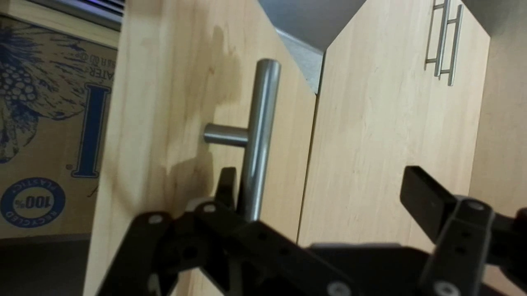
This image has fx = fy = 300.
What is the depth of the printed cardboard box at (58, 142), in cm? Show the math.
Real size ≈ 17.7 cm
Edge pixels: (58, 32), (58, 235)
Size in the image = 235 - 32 = 203 px
Depth = focal length × real size / size in the image = 300 × 17.7 / 203 = 26.2 cm
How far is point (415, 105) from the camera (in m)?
0.652
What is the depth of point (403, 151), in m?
0.640
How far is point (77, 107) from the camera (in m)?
0.269
